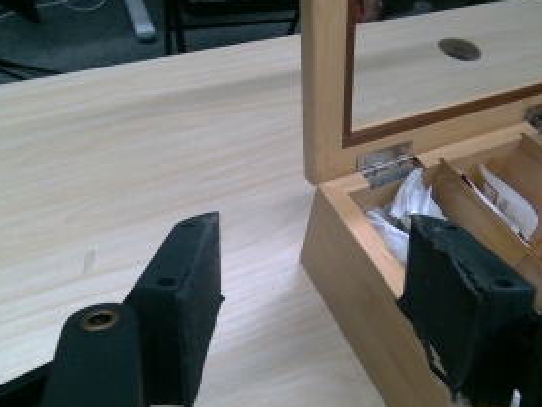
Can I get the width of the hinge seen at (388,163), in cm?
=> 1.9 centimeters.
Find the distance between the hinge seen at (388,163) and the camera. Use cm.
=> 24.5 centimeters.
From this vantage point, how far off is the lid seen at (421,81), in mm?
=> 440 millimeters.
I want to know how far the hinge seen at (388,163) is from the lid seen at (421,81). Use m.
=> 0.242 meters.
